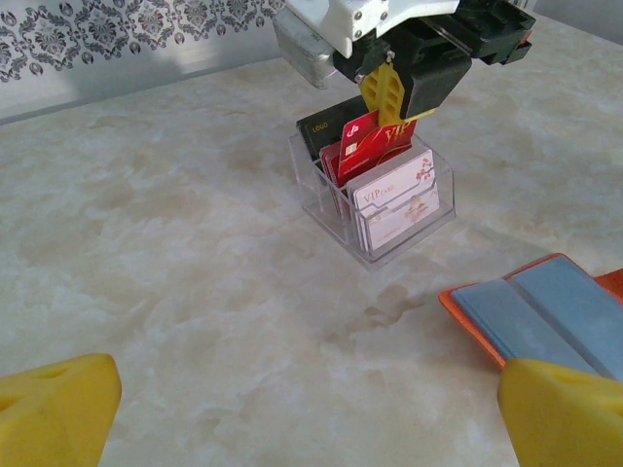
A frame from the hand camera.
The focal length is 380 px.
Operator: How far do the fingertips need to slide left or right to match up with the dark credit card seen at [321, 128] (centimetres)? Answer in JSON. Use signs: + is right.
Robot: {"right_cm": 1.1}
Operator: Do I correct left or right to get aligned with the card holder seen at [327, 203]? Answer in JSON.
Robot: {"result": "right"}
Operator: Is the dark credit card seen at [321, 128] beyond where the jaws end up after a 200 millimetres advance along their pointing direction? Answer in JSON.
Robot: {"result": true}
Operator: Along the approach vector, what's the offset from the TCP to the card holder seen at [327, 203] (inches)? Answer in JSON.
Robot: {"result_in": 9.8}
